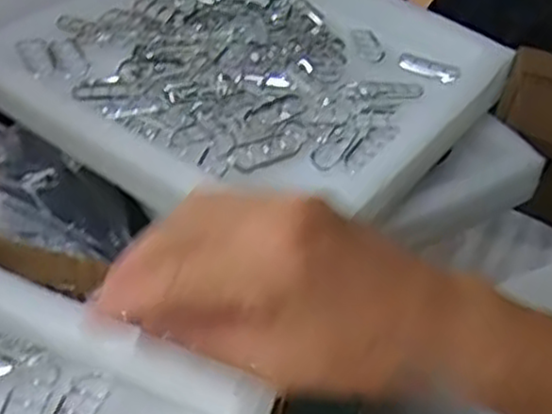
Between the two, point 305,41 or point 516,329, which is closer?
point 516,329

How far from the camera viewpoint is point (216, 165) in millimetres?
487

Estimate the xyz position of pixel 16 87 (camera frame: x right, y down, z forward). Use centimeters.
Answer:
(-17.6, -8.2, 51.0)

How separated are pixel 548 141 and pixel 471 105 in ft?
3.319

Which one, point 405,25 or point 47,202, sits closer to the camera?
point 47,202

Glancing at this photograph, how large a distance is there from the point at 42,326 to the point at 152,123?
161mm

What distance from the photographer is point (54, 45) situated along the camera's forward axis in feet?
1.850

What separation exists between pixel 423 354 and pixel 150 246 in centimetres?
12.2

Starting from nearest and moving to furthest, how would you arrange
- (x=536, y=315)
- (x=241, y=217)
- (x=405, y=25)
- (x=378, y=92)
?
(x=241, y=217)
(x=536, y=315)
(x=378, y=92)
(x=405, y=25)

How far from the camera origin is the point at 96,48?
0.565m

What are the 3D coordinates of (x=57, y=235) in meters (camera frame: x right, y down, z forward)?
(-0.138, 0.018, 0.480)

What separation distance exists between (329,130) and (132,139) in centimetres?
13.5

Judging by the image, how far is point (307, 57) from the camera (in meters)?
0.564

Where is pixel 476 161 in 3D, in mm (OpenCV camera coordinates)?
(160, -36, 586)

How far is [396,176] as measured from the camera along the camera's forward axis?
499 millimetres

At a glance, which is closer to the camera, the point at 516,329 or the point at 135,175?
the point at 516,329

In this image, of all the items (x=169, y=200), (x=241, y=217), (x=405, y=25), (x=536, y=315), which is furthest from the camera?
(x=405, y=25)

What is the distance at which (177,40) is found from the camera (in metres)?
0.569

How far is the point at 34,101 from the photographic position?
1.646 ft

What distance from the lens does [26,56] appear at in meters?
0.552

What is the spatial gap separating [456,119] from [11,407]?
0.357 metres

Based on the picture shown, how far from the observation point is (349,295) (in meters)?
0.280

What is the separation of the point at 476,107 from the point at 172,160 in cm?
24.6
